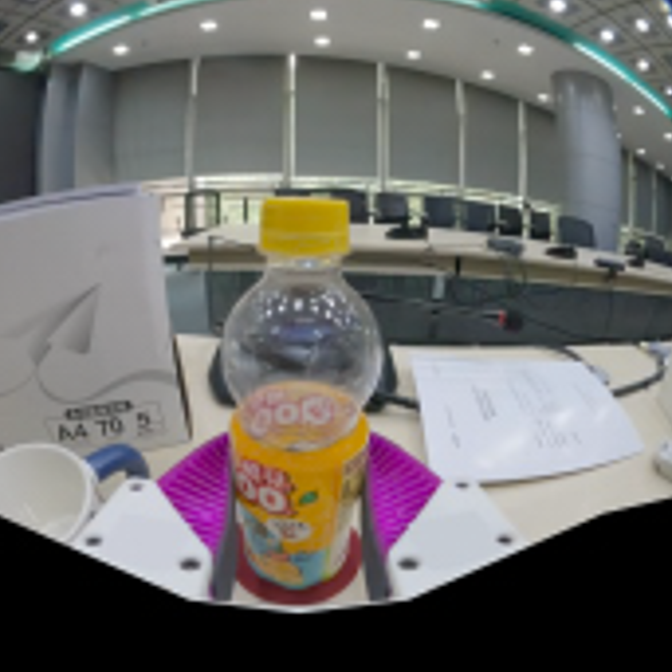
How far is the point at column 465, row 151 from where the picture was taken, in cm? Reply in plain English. In camera coordinates, the point at column 465, row 151 has a depth of 466.4 cm.
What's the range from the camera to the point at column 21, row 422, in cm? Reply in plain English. The camera sees the point at column 21, row 422 at a depth of 18.6 cm.
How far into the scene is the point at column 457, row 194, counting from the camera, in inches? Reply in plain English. The point at column 457, row 194 is at a depth of 194.3 in.
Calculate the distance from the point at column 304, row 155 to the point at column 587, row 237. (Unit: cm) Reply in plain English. The distance from the point at column 304, row 155 to the point at column 587, row 237 is 379.8 cm.
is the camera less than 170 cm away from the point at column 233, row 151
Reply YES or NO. NO
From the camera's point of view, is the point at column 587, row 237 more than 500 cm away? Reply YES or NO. NO
